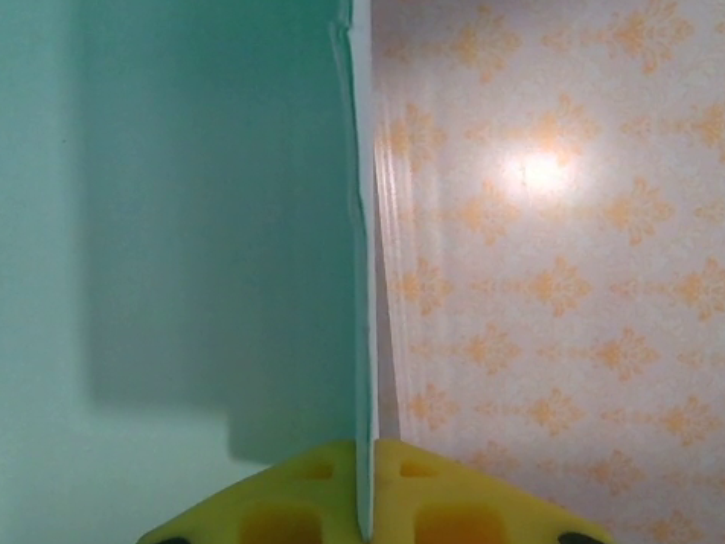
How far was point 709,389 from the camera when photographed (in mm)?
550

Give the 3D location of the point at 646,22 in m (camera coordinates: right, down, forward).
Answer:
(0.212, -0.186, 0.431)

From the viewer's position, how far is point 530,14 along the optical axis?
1.462ft

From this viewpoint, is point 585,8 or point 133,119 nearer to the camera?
point 133,119

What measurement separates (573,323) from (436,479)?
1.661 feet

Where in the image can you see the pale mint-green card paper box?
[102,189]

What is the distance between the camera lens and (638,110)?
459 millimetres

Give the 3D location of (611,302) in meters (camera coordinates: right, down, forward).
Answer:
(0.224, 0.027, 0.535)

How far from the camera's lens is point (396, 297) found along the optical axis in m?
0.582

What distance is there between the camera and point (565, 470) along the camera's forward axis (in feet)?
2.061

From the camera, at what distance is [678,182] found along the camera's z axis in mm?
476

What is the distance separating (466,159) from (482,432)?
294 mm

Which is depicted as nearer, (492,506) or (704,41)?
(492,506)

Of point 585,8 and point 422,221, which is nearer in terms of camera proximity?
point 585,8

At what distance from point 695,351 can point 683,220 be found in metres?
0.130

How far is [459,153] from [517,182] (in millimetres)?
55

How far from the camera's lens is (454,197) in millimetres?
524

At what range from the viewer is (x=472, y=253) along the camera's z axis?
544 mm
